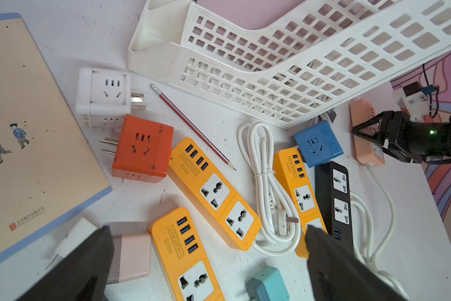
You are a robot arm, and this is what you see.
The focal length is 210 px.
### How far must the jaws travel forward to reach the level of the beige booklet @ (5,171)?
116 millimeters

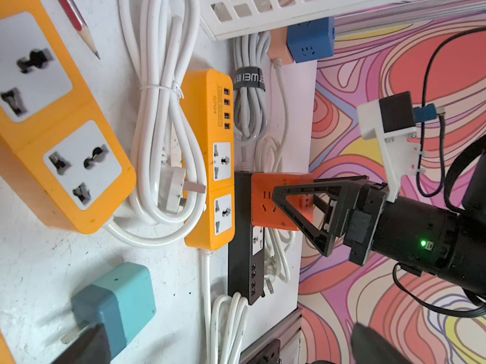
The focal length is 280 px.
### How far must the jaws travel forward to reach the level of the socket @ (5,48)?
66 millimeters

